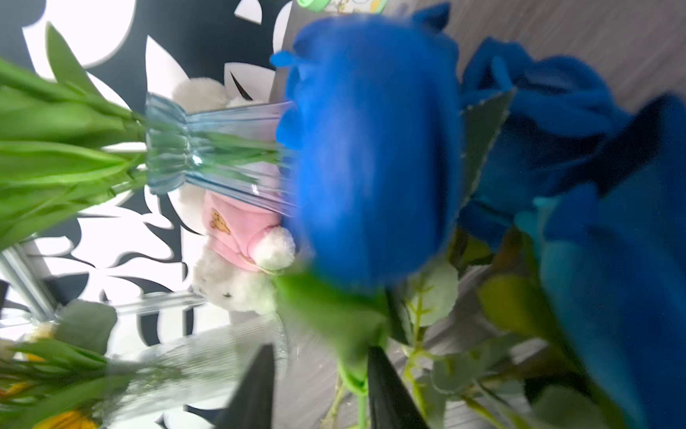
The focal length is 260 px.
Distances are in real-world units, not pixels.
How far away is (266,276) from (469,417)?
11.80 inches

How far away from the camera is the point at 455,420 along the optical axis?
0.494 feet

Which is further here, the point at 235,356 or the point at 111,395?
the point at 235,356

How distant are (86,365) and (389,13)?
422mm

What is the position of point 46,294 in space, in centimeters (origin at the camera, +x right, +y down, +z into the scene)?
(-64.0, 16.1, 54.6)

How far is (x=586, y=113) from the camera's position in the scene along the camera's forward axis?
85 mm

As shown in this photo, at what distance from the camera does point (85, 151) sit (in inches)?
5.45

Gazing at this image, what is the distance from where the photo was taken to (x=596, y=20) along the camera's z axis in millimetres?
98

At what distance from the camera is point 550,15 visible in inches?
4.30

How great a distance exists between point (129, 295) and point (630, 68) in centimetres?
90.6

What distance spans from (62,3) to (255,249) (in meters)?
0.340

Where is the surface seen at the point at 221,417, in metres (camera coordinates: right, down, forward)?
(-0.029, 0.045, 0.063)

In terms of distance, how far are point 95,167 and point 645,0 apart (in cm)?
24.7

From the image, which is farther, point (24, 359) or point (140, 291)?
point (140, 291)

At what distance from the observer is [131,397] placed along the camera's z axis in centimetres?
28.4

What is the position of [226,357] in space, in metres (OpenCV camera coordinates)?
(-0.150, 0.170, 0.336)

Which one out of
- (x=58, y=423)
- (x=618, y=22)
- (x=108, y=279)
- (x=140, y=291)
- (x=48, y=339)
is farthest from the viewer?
(x=140, y=291)

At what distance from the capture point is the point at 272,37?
0.380m

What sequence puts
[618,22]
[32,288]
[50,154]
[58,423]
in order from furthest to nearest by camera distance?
[32,288], [58,423], [50,154], [618,22]

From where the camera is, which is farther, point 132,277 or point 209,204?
point 132,277

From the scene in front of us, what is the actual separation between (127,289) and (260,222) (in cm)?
57.4

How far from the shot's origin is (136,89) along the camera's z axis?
0.366 meters

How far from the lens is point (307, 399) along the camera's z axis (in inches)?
12.57
